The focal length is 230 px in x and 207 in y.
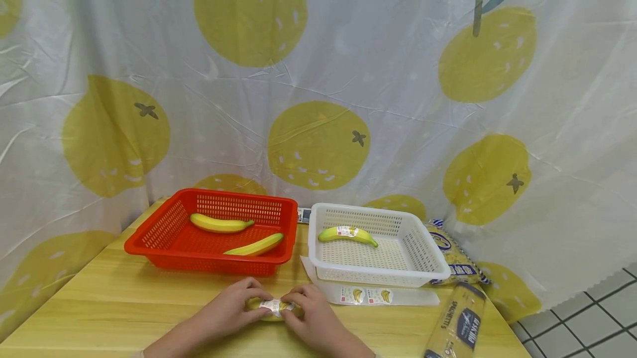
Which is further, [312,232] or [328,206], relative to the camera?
[328,206]

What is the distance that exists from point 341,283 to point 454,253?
0.386 metres

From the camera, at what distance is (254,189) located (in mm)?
826

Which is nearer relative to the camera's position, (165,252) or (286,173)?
(165,252)

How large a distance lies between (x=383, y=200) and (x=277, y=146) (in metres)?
0.427

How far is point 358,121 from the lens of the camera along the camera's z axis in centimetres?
70.3

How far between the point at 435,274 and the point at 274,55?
741 millimetres

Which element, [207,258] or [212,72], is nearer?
[207,258]

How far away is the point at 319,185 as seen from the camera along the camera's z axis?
32.16 inches

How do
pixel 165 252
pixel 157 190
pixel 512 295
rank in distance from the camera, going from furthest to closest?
pixel 157 190 → pixel 512 295 → pixel 165 252

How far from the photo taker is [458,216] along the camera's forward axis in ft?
2.674

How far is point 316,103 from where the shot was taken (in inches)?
25.95

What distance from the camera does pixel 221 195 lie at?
722 mm

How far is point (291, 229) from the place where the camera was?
62.1 cm

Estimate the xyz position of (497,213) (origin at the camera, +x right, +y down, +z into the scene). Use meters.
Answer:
(0.492, 0.108, 0.673)

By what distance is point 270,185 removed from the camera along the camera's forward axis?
2.651 ft

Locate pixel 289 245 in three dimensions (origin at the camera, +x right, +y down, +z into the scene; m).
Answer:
(-0.087, 0.178, 0.571)

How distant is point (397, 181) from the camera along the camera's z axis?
0.809m

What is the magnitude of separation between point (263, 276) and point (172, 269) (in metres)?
0.211

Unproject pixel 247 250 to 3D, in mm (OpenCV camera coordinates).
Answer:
(-190, 192, 573)

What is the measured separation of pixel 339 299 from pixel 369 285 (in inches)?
3.88

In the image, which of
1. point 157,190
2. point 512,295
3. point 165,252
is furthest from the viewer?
point 157,190

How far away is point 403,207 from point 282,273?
19.72 inches
